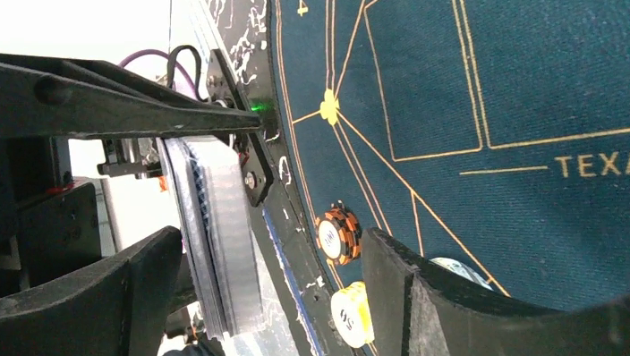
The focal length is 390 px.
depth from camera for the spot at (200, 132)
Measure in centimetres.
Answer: 14.4 centimetres.
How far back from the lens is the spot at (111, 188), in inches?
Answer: 85.3 inches.
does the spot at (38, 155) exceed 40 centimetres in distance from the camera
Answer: Nope.
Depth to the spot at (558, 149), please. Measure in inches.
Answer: 5.8 inches.
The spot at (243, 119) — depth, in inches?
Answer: 6.1 inches.
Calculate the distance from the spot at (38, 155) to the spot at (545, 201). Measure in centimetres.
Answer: 20.5 centimetres.
